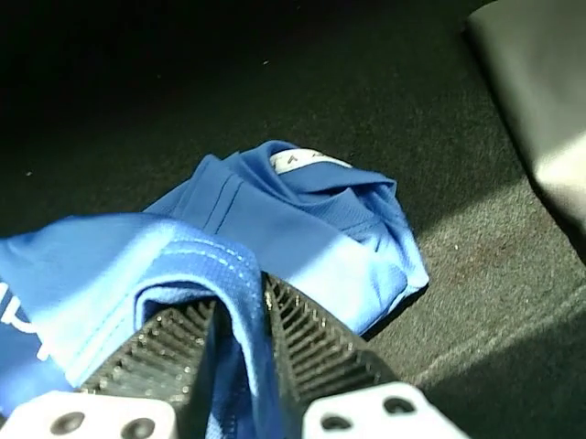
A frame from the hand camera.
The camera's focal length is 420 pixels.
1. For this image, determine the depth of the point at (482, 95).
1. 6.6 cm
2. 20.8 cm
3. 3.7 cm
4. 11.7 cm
2.
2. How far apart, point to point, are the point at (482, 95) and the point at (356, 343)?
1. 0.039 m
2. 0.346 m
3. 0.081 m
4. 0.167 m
4.
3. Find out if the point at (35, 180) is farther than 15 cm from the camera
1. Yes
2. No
1.
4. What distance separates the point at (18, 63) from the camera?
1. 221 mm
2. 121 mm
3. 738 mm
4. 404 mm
1.
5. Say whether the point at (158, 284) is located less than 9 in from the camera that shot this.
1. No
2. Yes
2.
